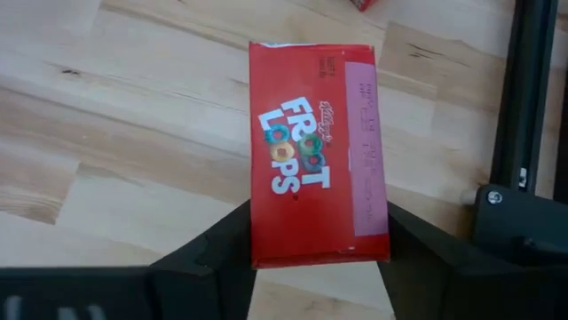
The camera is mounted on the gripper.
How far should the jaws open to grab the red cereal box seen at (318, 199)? 4.0cm wide.
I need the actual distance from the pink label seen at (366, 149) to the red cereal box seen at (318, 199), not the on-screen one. The distance is about 2.1cm.
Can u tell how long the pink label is 5.4cm end to end.
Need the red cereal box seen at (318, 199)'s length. 6.8cm end to end.
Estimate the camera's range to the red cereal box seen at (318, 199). 8.5cm from the camera.
